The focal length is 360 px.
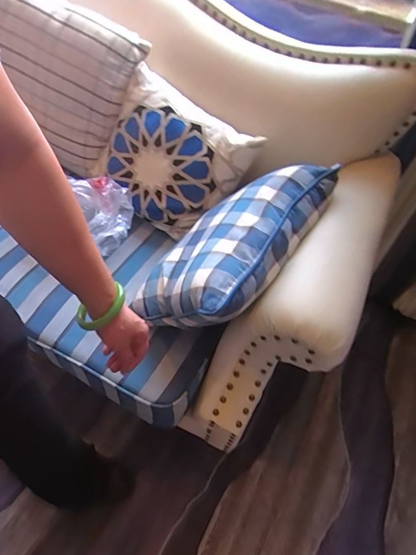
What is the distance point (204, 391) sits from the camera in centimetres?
81.2

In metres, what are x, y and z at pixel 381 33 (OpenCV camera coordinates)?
(0.425, -0.600, 0.878)

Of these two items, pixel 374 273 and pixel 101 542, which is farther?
pixel 374 273

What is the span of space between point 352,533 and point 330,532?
0.057 metres

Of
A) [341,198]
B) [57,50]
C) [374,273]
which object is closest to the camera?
[341,198]

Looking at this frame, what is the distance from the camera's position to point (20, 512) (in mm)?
962

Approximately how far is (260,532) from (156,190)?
3.088 feet

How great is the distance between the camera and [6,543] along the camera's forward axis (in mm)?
913

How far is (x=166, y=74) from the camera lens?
40.38 inches

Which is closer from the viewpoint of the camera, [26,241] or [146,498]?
[26,241]

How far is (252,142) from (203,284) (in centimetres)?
43.4

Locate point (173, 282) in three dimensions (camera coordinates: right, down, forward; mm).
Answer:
(-73, 10, 756)

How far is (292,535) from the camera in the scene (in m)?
0.965

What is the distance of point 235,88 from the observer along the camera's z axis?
849mm

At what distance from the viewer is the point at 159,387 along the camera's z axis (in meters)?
0.779

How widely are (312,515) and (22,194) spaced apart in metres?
1.081

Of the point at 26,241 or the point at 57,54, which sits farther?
the point at 57,54

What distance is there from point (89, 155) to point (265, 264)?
678mm

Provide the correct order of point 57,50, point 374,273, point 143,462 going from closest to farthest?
1. point 57,50
2. point 143,462
3. point 374,273

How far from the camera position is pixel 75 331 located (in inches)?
31.38

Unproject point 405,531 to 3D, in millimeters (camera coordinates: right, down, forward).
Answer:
(532, 683, 968)

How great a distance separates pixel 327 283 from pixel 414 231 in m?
0.715

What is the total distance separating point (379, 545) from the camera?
0.938m
